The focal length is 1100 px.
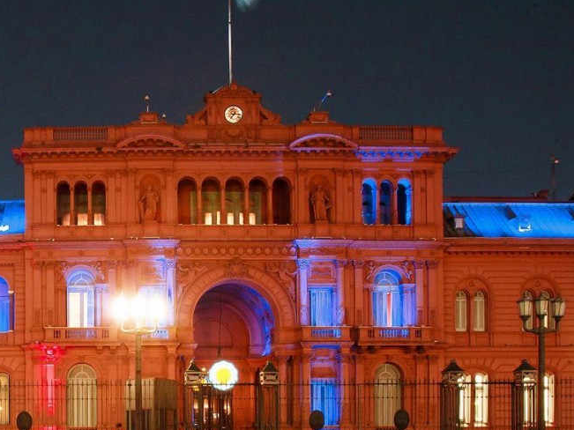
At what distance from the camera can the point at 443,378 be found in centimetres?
3717

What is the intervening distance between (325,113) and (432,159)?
5.75m

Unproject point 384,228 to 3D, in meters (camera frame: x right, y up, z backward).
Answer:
(4.73, -0.67, -53.99)

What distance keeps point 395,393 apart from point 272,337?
6593 mm

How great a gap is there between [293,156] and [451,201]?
11241mm

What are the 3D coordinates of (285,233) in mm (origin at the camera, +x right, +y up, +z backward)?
(-93, -875, -53298)

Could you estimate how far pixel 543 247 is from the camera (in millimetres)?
56532

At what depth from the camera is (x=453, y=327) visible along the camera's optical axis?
55.4 metres

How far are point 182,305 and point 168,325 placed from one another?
1.28m

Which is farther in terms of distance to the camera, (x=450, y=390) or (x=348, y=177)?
(x=348, y=177)

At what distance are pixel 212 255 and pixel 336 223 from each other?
6.15 metres

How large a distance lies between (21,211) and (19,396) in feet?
32.8

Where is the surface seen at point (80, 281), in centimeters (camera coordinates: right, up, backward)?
(-1003, -324, -5288)

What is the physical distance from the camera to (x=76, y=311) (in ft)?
174

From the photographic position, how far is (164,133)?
173 feet

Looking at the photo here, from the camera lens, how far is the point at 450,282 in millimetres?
55844

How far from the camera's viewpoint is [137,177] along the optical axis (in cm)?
5298

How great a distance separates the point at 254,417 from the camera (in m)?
55.9

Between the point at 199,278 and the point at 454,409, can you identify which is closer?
the point at 454,409

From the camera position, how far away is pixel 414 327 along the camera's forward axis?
174 ft

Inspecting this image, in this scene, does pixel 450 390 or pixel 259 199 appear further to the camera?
pixel 259 199
